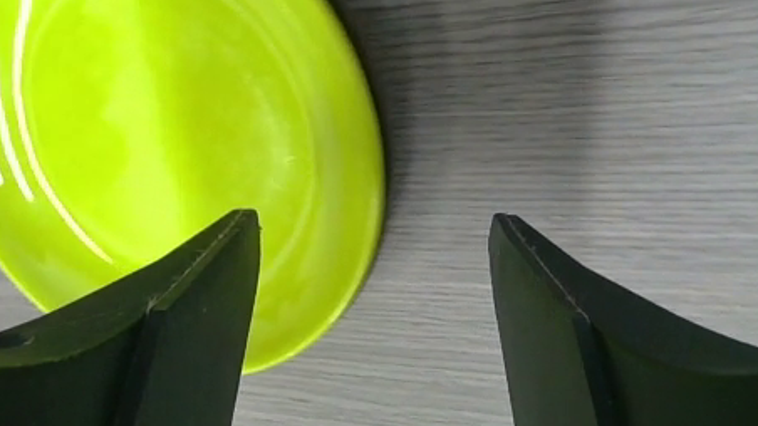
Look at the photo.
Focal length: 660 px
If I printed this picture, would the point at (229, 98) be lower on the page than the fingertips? no
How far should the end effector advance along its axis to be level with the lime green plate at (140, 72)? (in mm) 60
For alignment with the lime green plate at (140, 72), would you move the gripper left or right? left
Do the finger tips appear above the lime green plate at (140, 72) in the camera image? no
